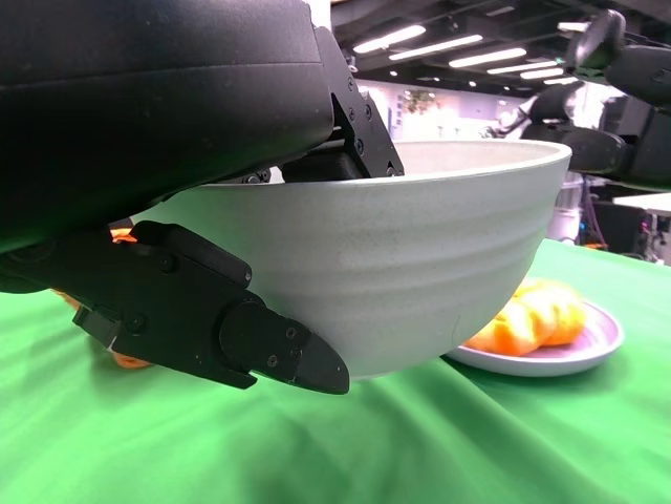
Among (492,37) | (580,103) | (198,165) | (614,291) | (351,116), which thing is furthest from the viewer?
(492,37)

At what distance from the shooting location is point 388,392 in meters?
0.308

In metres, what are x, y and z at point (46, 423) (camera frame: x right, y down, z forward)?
(-0.193, 0.111, 0.264)

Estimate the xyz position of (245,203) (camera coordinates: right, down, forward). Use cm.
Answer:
(-3.0, -1.5, 12.7)

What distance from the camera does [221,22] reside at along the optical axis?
0.267 ft

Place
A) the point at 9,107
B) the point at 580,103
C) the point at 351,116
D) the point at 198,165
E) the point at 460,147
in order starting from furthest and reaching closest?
the point at 580,103, the point at 460,147, the point at 351,116, the point at 198,165, the point at 9,107

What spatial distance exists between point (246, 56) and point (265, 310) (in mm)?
68

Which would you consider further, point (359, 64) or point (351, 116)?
point (359, 64)

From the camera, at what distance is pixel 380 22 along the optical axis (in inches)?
222.09

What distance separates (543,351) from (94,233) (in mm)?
371

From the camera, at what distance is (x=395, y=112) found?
6245 mm

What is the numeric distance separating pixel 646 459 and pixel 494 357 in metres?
0.107

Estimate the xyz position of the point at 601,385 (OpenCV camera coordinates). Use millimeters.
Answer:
(205, 106, 322)

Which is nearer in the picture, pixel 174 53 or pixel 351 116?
pixel 174 53

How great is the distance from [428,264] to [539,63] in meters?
6.912

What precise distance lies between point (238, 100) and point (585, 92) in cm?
246.3

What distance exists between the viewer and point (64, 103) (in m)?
0.063

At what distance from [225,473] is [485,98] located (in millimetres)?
6766

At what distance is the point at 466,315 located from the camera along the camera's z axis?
0.164 m

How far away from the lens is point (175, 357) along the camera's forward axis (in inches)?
4.06

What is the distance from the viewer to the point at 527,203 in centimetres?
14.3

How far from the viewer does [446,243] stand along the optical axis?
0.443ft

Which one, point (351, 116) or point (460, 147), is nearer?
point (351, 116)
